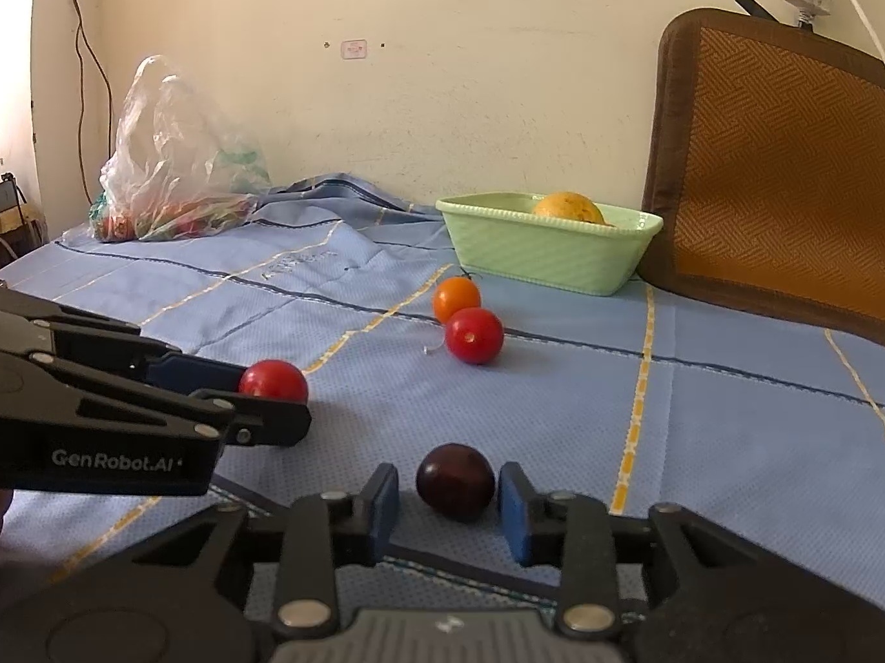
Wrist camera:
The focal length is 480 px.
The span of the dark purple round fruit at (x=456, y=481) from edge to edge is 2.5 centimetres.
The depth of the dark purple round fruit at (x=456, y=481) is 14.5 centimetres.
